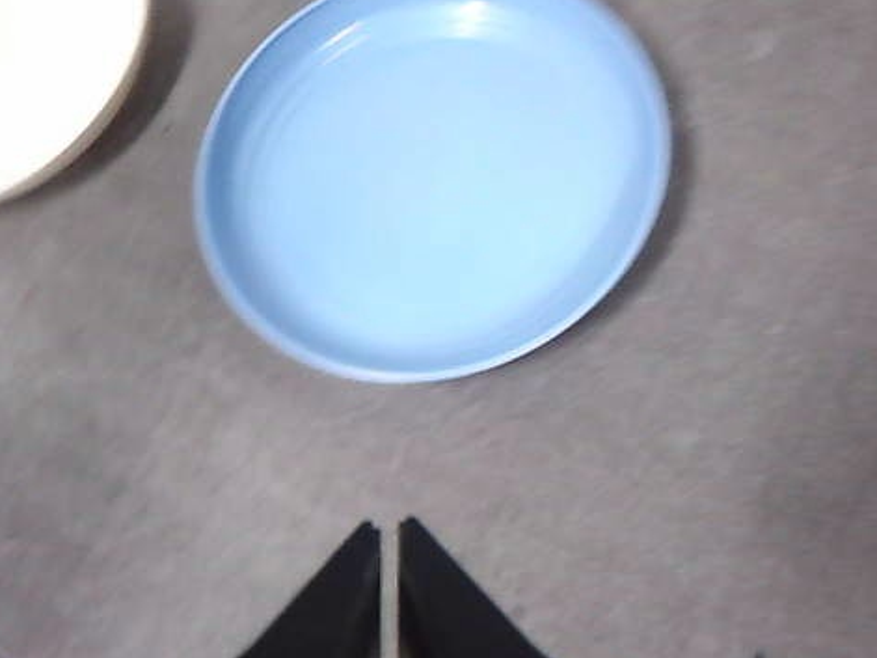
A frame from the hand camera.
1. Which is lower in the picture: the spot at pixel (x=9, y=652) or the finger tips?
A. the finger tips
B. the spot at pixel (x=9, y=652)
B. the spot at pixel (x=9, y=652)
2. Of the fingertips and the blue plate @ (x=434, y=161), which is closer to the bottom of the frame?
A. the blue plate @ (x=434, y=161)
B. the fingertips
B. the fingertips
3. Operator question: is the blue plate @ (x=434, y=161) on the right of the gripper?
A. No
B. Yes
B. Yes
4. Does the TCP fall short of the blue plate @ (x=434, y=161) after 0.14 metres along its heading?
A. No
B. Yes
B. Yes
